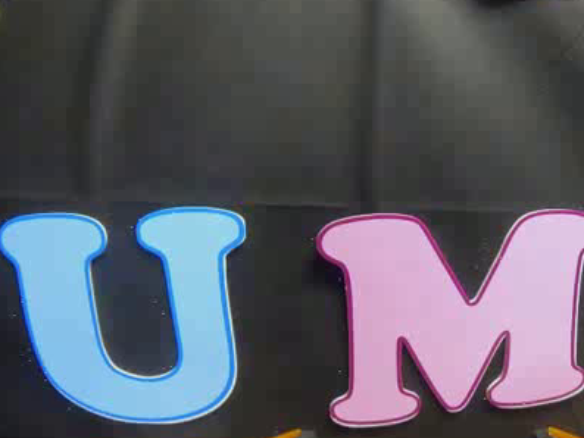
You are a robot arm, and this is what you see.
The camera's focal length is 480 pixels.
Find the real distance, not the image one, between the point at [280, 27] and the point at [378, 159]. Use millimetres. 216 mm
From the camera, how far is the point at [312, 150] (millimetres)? 515 mm
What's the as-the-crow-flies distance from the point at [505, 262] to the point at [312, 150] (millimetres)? 269 mm
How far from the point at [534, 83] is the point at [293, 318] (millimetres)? 438 mm
